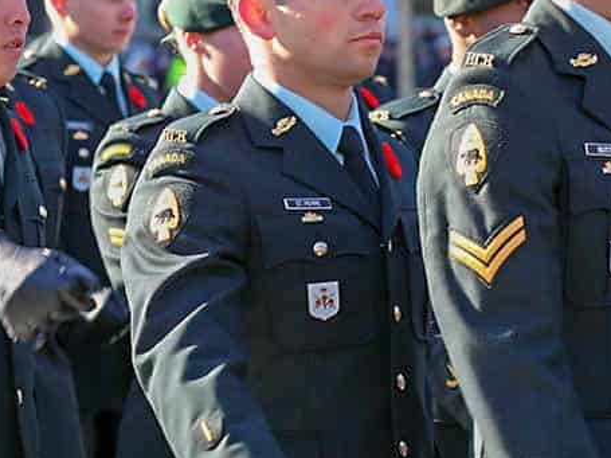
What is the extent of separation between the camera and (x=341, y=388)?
887cm

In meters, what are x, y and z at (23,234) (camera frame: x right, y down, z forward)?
(-0.61, 0.01, 10.46)

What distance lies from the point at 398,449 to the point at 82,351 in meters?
5.76

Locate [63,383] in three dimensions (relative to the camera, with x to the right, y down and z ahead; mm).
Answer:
(-580, 371, 11582)

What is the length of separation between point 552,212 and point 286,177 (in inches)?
44.2

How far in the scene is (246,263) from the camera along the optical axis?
8.89 metres

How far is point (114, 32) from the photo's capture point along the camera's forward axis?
56.2ft

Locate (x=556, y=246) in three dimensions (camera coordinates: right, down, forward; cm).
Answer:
(41, 3, 797)

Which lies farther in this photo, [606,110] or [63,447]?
[63,447]

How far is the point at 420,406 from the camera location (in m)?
8.97

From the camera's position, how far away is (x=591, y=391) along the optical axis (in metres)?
8.04

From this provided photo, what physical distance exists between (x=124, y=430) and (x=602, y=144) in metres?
4.39

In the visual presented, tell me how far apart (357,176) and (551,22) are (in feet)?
3.07

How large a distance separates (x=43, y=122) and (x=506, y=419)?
5053mm

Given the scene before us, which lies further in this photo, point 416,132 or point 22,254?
point 416,132

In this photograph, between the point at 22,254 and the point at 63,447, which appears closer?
the point at 22,254

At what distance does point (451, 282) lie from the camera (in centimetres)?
799

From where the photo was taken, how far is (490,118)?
26.4ft

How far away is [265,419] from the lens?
8448 millimetres

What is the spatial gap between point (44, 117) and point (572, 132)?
191 inches

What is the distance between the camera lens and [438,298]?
8.04 meters
